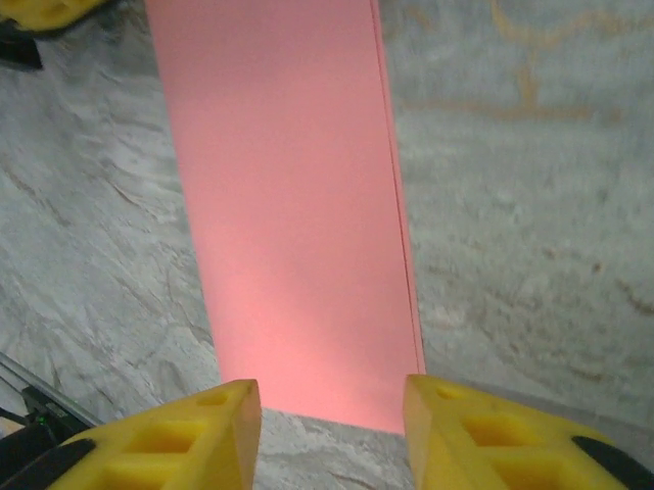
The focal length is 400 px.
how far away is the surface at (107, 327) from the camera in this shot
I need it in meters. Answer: 0.264 meters
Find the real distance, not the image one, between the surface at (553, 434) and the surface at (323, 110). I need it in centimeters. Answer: 9.6 centimeters
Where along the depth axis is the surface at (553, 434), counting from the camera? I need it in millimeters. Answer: 64 millimeters
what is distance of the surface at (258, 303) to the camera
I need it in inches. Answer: 6.1 inches
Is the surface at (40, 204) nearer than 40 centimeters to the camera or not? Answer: Yep
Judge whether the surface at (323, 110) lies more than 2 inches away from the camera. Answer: Yep
